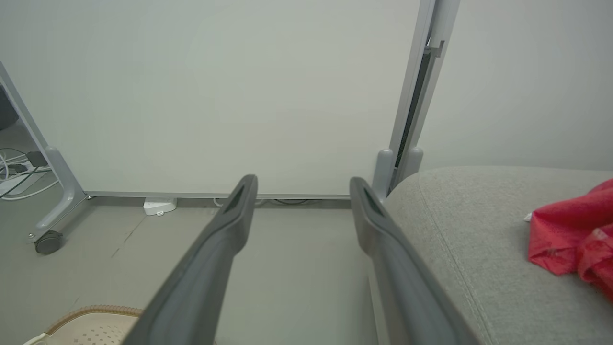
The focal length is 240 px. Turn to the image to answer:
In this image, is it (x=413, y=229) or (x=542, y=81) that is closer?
(x=413, y=229)

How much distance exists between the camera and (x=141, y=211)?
76.7 cm

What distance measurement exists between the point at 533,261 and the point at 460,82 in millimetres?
457

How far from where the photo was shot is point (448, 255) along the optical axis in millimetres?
248

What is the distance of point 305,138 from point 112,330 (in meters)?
0.54

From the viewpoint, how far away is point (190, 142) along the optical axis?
2.050 ft

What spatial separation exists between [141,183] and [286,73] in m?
0.56

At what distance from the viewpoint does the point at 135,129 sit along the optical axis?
604 mm

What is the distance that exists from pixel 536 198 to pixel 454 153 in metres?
0.39

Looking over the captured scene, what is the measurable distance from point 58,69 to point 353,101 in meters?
0.70

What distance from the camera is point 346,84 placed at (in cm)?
53.4

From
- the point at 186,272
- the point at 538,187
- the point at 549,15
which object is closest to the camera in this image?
the point at 186,272

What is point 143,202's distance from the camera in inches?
31.65

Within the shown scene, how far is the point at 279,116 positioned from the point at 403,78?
30.2 cm

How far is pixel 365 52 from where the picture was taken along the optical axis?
49.7 cm

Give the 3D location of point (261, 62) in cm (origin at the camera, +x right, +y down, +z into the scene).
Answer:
(-9.4, -23.6, 51.0)

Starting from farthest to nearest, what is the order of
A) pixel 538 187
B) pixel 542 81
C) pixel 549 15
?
pixel 542 81, pixel 549 15, pixel 538 187

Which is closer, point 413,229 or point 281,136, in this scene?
point 413,229

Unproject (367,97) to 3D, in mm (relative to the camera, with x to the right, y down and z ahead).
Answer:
(148, -172, 550)

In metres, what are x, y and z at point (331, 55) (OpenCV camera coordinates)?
(0.058, -0.246, 0.501)

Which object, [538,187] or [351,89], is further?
[351,89]

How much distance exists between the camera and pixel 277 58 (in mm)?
505

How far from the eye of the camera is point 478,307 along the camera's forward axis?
0.20 meters
